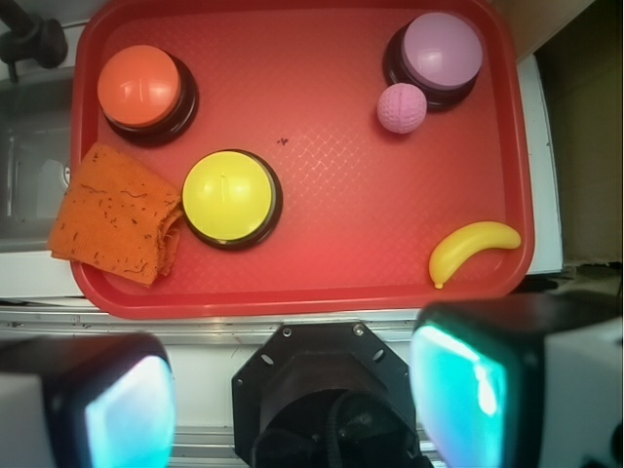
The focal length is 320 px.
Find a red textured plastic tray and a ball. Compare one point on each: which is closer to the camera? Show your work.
Red textured plastic tray: at (285, 72), depth: about 29.3 cm
Ball: at (402, 106), depth: about 26.0 cm
Comparison: 26.0 < 29.3
Closer to the camera: ball
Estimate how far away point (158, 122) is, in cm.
26.6
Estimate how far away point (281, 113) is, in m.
0.29
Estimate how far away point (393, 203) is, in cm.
29.0
